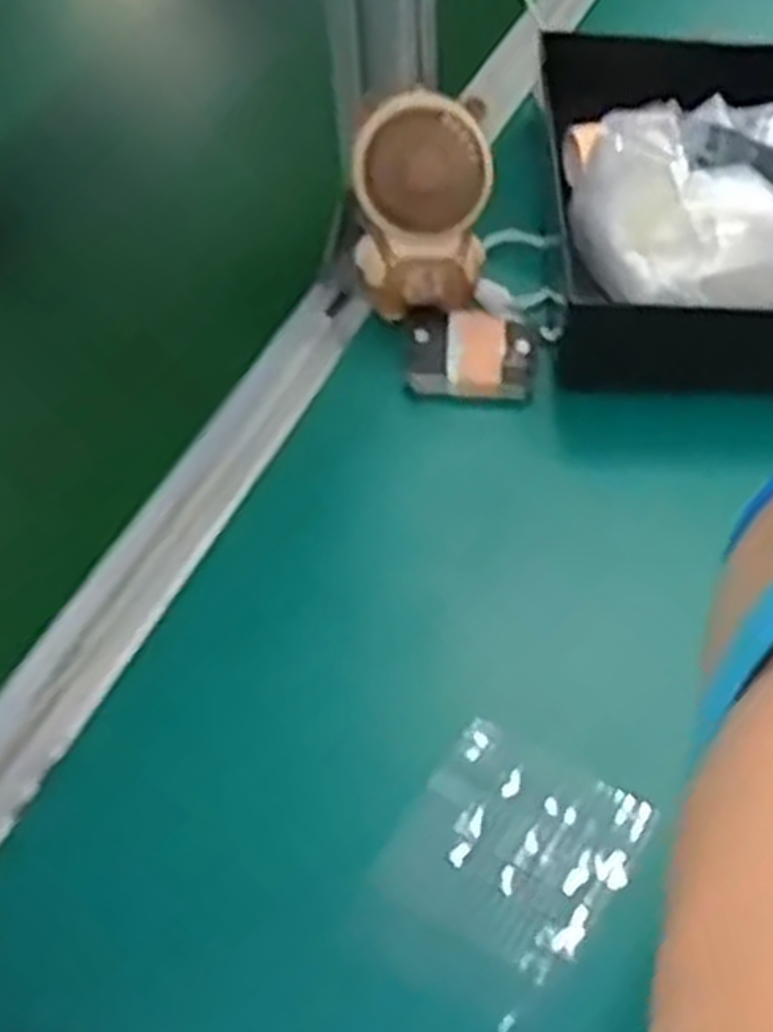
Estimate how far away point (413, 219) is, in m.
0.55
